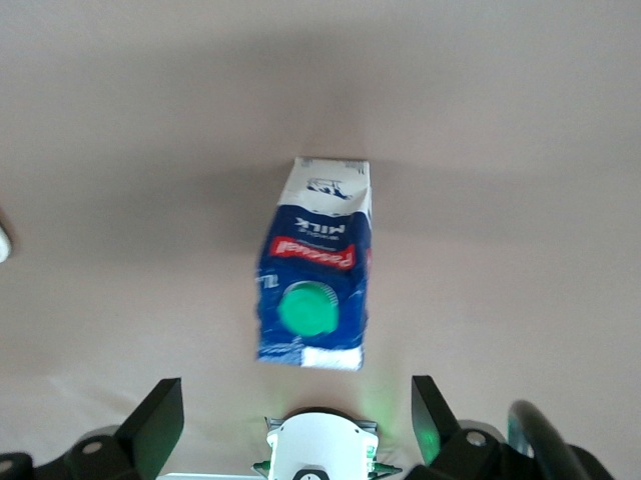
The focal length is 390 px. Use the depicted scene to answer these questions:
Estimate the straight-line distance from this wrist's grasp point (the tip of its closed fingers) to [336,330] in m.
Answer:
0.097

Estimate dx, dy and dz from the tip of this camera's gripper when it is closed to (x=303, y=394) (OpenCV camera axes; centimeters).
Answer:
(-1.9, 18.1, 44.4)

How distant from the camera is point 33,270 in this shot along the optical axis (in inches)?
20.46

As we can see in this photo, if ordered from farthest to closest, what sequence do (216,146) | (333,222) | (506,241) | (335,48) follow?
(506,241), (216,146), (335,48), (333,222)

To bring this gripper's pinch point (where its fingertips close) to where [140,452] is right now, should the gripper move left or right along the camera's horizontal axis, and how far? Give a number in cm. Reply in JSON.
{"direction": "left", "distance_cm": 4.4}

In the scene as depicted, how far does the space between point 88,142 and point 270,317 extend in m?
0.304

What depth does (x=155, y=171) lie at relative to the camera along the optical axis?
0.421m

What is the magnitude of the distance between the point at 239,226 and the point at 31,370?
0.498 metres

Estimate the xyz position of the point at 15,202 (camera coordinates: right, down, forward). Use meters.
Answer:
(-0.369, -0.047, 0.460)

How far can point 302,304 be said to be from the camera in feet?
0.833

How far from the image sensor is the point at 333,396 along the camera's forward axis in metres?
0.603

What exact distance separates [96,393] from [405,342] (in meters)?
0.537

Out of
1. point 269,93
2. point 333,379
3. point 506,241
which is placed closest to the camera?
point 269,93

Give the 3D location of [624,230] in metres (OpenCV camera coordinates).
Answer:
(0.318, -0.012, 0.405)

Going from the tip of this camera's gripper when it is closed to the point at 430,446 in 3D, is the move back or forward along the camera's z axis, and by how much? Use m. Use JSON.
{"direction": "back", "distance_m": 0.041}

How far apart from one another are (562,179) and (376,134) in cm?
19.1

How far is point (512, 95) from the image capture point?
345 mm

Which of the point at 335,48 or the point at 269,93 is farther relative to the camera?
the point at 269,93

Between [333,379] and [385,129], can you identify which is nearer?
[385,129]

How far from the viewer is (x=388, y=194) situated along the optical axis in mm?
409

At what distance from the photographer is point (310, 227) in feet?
0.989

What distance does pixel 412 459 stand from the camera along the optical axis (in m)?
0.680

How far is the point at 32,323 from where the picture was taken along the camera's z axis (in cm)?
57.9

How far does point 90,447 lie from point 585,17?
1.363ft

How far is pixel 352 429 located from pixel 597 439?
0.380 meters

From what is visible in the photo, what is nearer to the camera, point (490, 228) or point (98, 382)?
point (490, 228)

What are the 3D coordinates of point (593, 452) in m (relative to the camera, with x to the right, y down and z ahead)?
(0.433, 0.339, 0.616)
